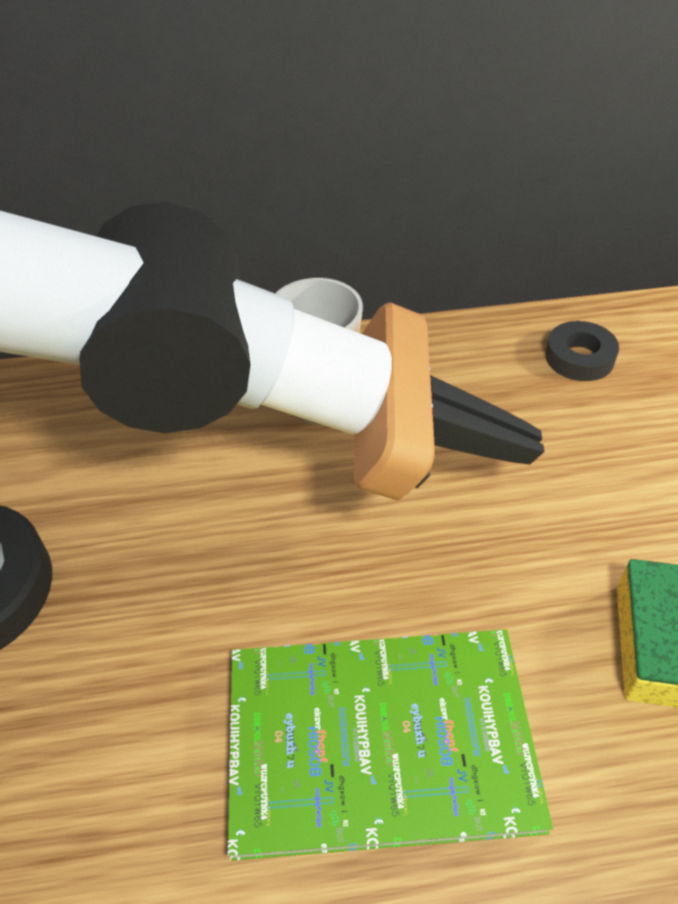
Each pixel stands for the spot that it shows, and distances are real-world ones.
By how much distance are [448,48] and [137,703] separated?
28.13 inches

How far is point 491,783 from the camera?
1.620ft

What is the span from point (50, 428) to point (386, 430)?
1.225ft

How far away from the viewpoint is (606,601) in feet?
1.94

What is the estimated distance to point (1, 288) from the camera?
1.300 feet

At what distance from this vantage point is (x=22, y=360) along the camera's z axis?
781mm

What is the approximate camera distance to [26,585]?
57.1cm

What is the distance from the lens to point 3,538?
1.960ft

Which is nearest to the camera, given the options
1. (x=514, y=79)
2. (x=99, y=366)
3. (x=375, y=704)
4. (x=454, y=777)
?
(x=99, y=366)

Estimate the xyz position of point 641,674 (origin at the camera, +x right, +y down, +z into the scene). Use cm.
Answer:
(19.6, 14.4, 51.0)

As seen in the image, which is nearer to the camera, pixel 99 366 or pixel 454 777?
pixel 99 366

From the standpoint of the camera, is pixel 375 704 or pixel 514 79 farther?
pixel 514 79

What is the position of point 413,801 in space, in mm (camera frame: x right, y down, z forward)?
(46, 217, 488)

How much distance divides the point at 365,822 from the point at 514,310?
1.730 feet

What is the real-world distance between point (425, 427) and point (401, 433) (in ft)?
0.07

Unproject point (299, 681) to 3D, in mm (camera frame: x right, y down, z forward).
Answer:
(-27, 158, 541)

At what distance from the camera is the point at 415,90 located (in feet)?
2.83

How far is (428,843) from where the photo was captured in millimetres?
482

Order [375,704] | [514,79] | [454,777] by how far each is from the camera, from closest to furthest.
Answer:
1. [454,777]
2. [375,704]
3. [514,79]

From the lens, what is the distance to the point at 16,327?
0.41 metres

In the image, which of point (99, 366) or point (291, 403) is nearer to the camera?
point (99, 366)

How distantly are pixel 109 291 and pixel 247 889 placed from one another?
1.174 ft

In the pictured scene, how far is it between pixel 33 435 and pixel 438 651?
414mm
